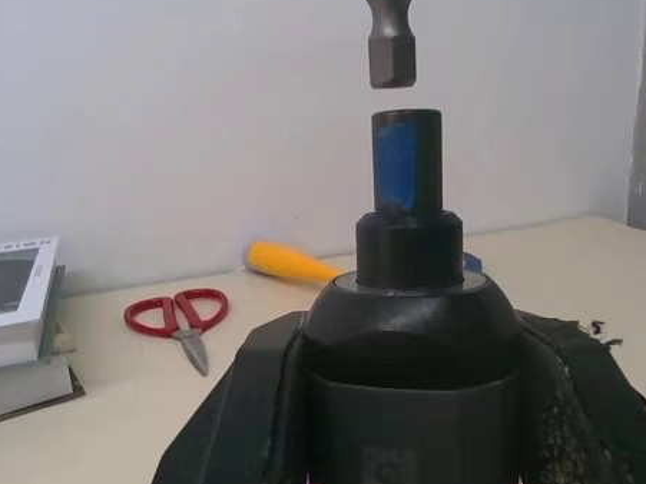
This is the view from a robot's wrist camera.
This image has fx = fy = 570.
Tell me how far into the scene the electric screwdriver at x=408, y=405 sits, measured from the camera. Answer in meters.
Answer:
Around 0.076 metres.
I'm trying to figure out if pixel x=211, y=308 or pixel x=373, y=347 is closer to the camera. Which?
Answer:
Pixel x=373, y=347.
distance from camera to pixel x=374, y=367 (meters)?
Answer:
Around 0.079 metres.
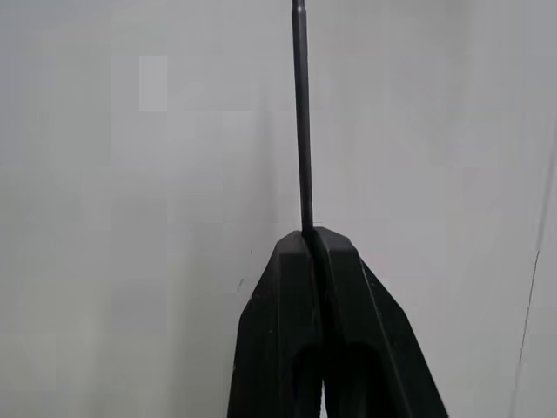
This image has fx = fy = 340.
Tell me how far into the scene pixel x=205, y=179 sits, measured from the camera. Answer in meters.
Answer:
Around 0.138 metres.
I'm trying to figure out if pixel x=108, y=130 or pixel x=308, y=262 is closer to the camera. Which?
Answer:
Pixel x=308, y=262.
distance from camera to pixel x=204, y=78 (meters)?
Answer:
Around 0.134 metres.
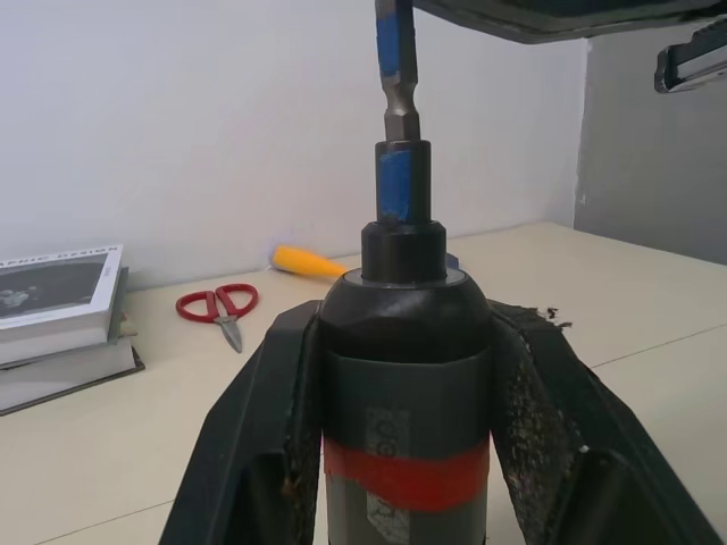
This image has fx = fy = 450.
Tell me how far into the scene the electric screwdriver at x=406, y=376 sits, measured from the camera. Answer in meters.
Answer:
Around 0.078 metres.
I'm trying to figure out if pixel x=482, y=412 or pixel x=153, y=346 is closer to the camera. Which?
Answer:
Pixel x=482, y=412.
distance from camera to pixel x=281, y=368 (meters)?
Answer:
Around 0.071 metres.
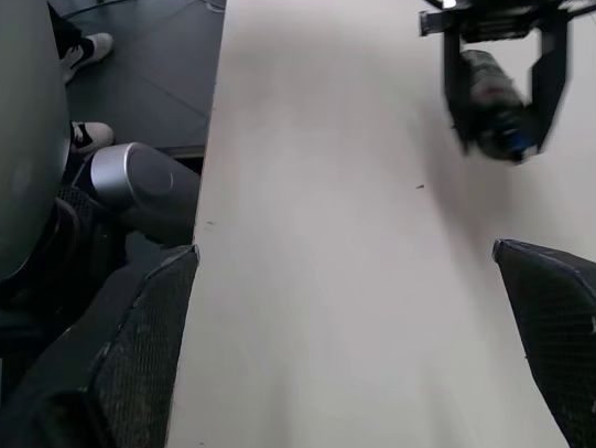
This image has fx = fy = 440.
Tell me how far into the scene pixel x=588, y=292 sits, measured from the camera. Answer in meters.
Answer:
Around 0.070 metres.
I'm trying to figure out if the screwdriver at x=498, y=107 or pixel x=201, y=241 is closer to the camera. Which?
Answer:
The screwdriver at x=498, y=107.
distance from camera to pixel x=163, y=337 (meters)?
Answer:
Around 0.079 metres.
